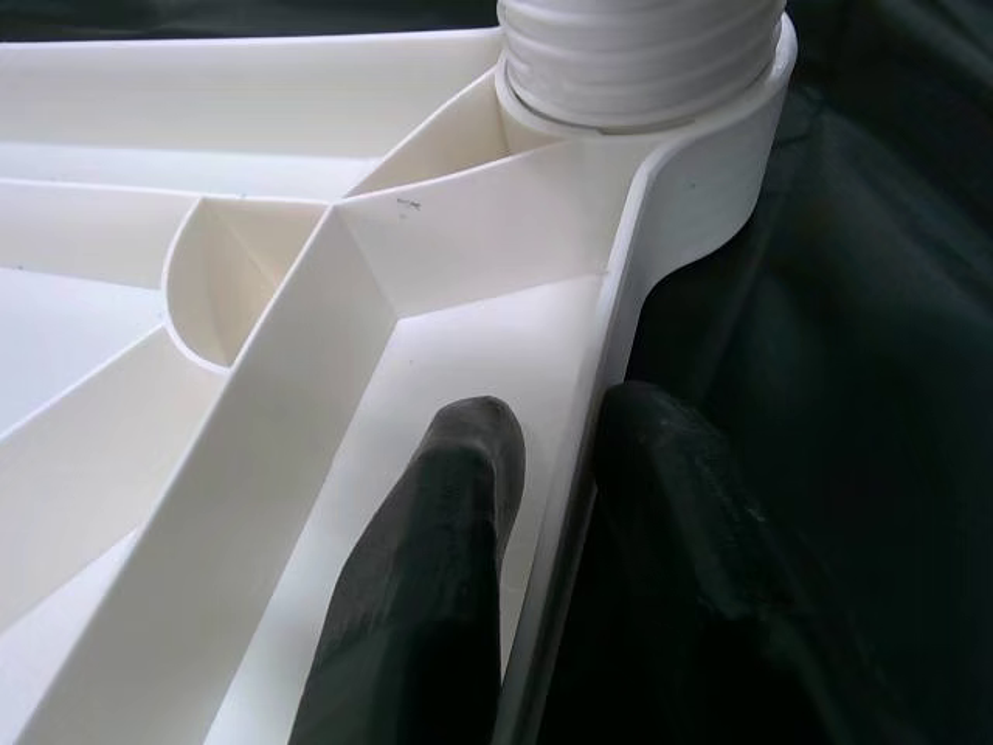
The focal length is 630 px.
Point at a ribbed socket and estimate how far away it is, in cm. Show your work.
Location: (646, 55)
Endpoints: (506, 65), (765, 65)
Size in pixels = 765 − 506 = 259 px
Real size ≈ 4.5 cm
Distance from the camera = focal length × real size / size in pixels = 630 × 4.5 / 259 = 10.9 cm
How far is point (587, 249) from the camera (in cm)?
13.6
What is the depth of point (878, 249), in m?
0.13
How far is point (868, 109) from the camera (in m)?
0.15
